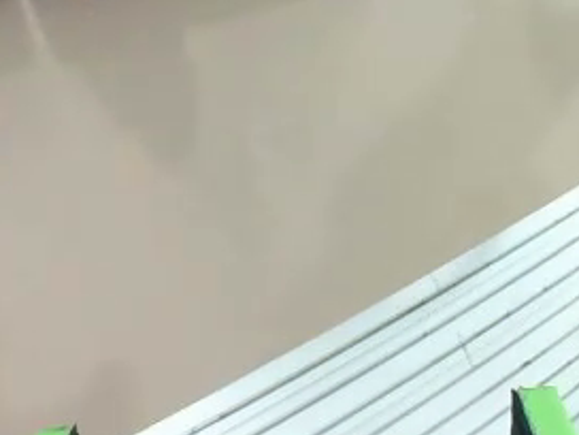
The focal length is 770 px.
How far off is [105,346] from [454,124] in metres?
0.348

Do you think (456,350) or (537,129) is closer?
(537,129)

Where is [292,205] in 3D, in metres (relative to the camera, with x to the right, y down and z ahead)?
(0.002, -0.009, 0.596)

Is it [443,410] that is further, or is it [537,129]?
[443,410]

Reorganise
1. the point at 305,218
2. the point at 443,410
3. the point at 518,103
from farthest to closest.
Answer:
the point at 443,410, the point at 518,103, the point at 305,218

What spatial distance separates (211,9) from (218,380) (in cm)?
28.5

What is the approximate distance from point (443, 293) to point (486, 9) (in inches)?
11.48

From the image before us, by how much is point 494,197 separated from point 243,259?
0.783ft

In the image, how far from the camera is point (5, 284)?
51.1cm

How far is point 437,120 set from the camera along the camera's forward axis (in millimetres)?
653

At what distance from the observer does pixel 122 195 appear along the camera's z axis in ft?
1.800

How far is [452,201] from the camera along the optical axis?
0.649 metres

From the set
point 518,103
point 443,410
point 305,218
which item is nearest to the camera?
point 305,218

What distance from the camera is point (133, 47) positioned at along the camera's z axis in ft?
1.854

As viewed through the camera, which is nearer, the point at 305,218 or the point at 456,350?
the point at 305,218

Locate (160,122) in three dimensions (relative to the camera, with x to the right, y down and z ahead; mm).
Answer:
(-96, -70, 566)

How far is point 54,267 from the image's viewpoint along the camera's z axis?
0.525 m

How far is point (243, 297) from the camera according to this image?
572 millimetres

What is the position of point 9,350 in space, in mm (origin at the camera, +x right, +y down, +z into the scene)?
(-193, 92, 505)

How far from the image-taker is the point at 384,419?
2.457ft

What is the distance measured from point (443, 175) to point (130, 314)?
0.287 metres

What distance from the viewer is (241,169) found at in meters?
0.584

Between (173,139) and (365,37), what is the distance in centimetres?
19.1
